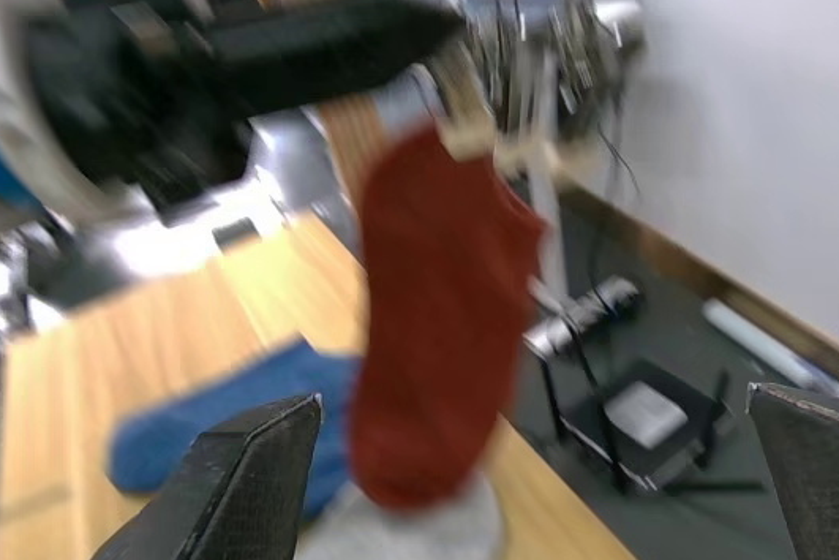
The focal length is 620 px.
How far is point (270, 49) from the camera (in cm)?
16.1
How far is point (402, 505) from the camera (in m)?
0.323
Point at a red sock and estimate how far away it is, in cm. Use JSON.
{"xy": [449, 238], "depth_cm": 25.9}
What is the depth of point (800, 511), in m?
0.088
